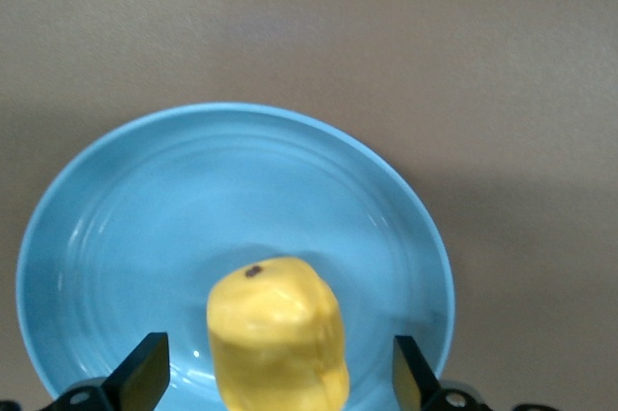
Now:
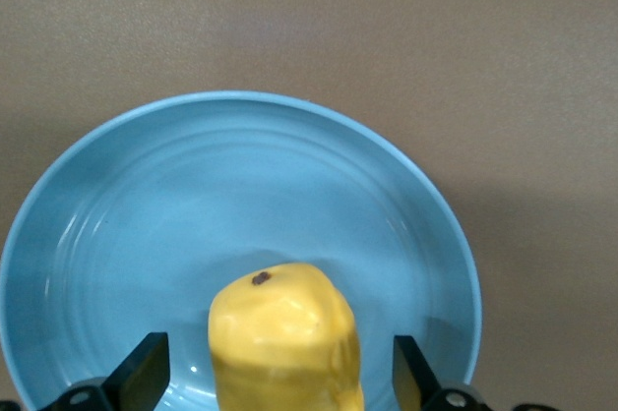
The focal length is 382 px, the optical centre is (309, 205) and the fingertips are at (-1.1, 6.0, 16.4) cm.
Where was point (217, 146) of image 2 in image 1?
[214, 150]
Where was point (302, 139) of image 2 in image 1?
[291, 144]
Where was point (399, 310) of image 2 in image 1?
[381, 298]
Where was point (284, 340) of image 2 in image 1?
[273, 326]
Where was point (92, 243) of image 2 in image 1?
[101, 239]
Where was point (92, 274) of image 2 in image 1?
[101, 267]
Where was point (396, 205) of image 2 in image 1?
[378, 205]
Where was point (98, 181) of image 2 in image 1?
[105, 183]
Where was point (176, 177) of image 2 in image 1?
[176, 178]
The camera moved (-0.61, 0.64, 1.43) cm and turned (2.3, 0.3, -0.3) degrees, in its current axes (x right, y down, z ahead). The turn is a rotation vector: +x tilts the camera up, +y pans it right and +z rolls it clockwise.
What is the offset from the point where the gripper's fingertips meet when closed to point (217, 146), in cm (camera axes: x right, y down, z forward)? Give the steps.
In image 1: (214, 150)
Lens distortion: small
Without the rotation = (214, 150) rotated by (-2.3, -0.3, 0.3) degrees = (213, 165)
Disparity in y = 165 − 146 = 19 px
Pixels from centre = 165 − 205 = -40 px
Depth = (focal length × move down − pixels from centre × move ahead) ÷ disparity = (382 × 0.64 − (-40) × 1.43) ÷ 19 = (244.48 − (-57.2)) ÷ 19 = 301.68 ÷ 19 = 15.9 cm
Right of the camera = (x − centre x) × depth ÷ focal length = (217 − 309) × 15.9 ÷ 382 = -3.8 cm
Down from the camera = (y − centre y) × depth ÷ focal length = (146 − 205) × 15.9 ÷ 382 = -2.5 cm
Offset = (right, down, depth) − fingertips = (-3.8, -2.5, 15.9) − (-1.1, 6.0, 16.4) = (-2.7, -8.5, -0.5) cm
Between the fingers? no
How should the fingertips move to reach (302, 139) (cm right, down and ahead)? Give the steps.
In image 1: (291, 144)
Lens distortion: small
Without the rotation = (291, 144) rotated by (-2.3, -0.3, 0.3) degrees = (289, 160)
Disparity in y = 160 − 139 = 21 px
Pixels from centre = 160 − 205 = -45 px
Depth = (focal length × move down − pixels from centre × move ahead) ÷ disparity = (382 × 0.64 − (-45) × 1.43) ÷ 21 = (244.48 − (-64.35)) ÷ 21 = 308.83 ÷ 21 = 14.7 cm
Right of the camera = (x − centre x) × depth ÷ focal length = (302 − 309) × 14.7 ÷ 382 = -0.3 cm
Down from the camera = (y − centre y) × depth ÷ focal length = (139 − 205) × 14.7 ÷ 382 = -2.5 cm
Offset = (right, down, depth) − fingertips = (-0.3, -2.5, 14.7) − (-1.1, 6.0, 16.4) = (0.8, -8.5, -1.7) cm
Between the fingers? no
